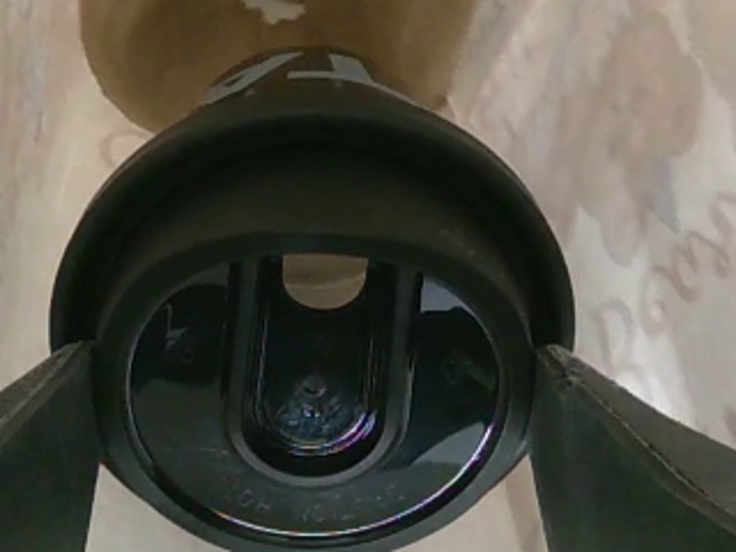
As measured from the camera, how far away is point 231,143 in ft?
0.445

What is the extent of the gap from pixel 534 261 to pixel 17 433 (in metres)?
0.083

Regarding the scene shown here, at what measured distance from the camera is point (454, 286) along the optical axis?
5.14 inches

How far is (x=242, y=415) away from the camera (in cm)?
14.0

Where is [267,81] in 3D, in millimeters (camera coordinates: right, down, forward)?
(-17, -33, 149)

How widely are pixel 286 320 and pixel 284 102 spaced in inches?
1.32

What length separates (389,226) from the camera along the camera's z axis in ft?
0.418

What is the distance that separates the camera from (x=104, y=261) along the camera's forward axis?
14.0 cm

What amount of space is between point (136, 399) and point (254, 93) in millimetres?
51

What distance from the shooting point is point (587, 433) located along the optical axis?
0.361 ft

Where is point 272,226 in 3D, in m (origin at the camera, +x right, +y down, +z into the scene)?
(-0.013, -0.007, 0.124)

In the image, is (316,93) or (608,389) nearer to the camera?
(608,389)

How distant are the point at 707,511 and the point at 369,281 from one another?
0.068 metres

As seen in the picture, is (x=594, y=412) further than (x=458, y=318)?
No

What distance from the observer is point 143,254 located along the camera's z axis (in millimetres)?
130

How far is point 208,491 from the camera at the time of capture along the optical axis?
14.4cm

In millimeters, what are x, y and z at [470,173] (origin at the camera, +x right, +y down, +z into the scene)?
(16, -16, 140)

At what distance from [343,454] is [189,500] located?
0.085 ft

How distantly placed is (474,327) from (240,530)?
51mm

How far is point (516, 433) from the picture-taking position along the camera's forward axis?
14.3 centimetres
